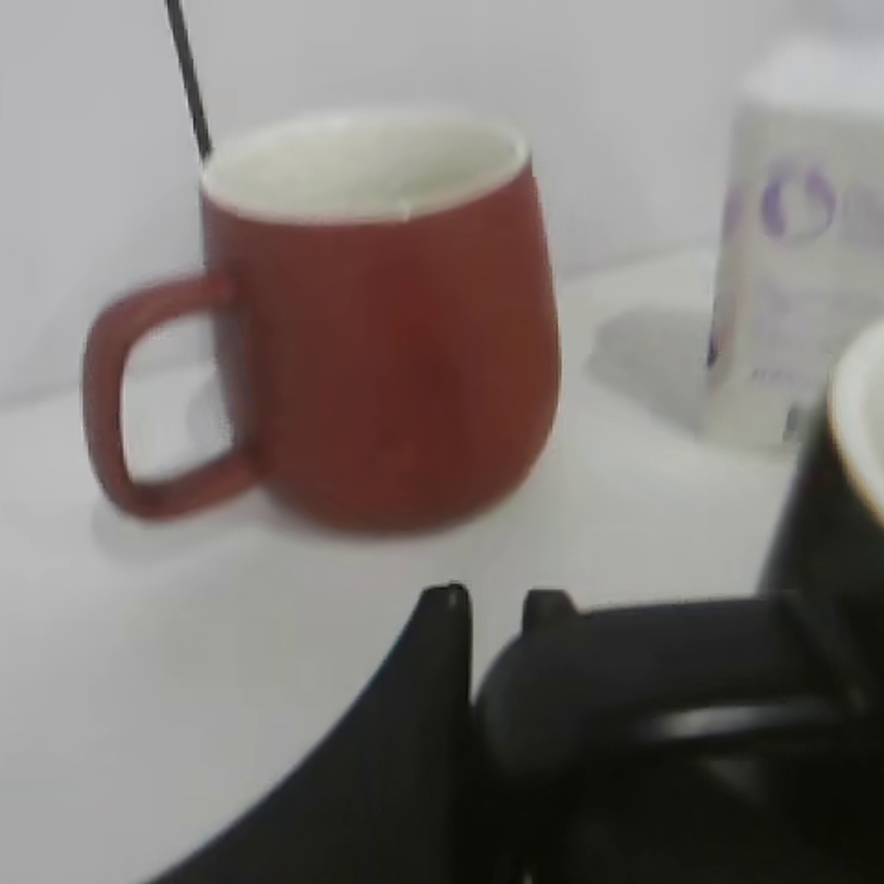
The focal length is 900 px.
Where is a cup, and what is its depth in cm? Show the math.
Pixel: (376, 290)
Edges: (96, 320), (555, 320)
Size in the image = 555 - 96 = 459 px
Real size ≈ 10.6 cm
Distance from the camera = focal length * real size / size in the image = 900 * 10.6 / 459 = 20.8 cm
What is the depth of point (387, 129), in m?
0.247
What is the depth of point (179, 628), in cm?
20.5
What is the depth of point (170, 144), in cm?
27.9
